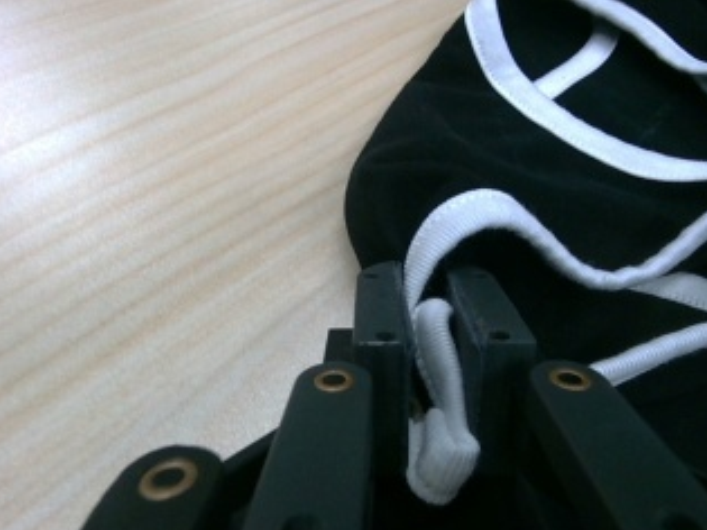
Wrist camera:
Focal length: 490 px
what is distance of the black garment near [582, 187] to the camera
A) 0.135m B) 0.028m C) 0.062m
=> A)
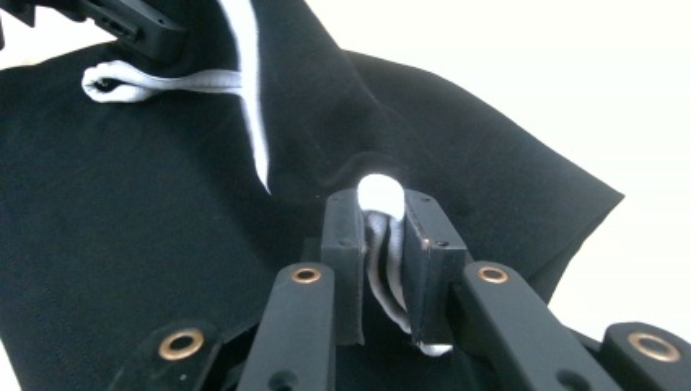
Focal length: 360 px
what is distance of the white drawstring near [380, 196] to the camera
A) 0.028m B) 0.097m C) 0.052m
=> B)
